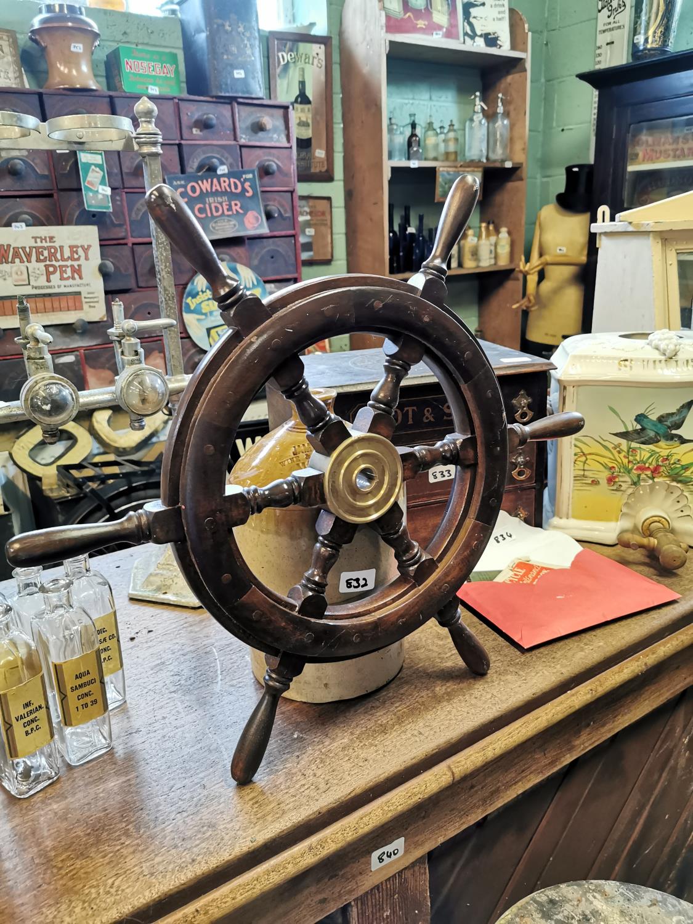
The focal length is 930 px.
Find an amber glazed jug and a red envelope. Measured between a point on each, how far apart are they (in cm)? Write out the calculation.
Amber glazed jug: at (291, 557), depth ≈ 109.5 cm
Red envelope: at (565, 599), depth ≈ 133.0 cm
Gap in the image plane ≈ 38.9 cm
Depth gap = 133.0 − 109.5 = 23.5 cm
Total distance = √(gap in the image plane² + depth gap²) = √(38.9² + 23.5²) = 45.4 cm
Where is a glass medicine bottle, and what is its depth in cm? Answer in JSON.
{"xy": [73, 674], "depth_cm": 103.2}
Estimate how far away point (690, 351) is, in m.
1.461
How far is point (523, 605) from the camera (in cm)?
132.4
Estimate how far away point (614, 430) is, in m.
1.499
